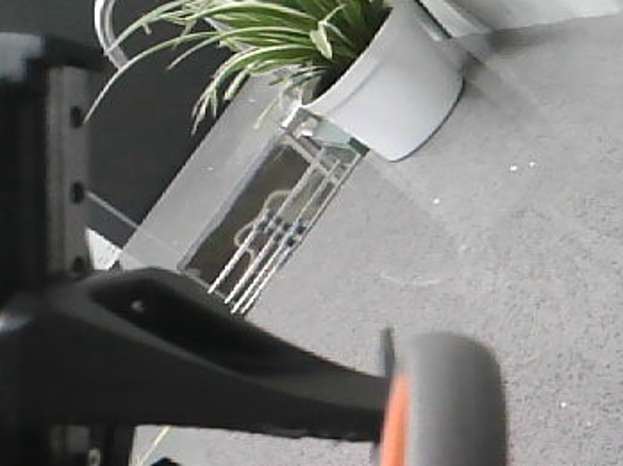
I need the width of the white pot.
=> approximately 6.0 inches
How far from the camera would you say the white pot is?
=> approximately 41.1 inches
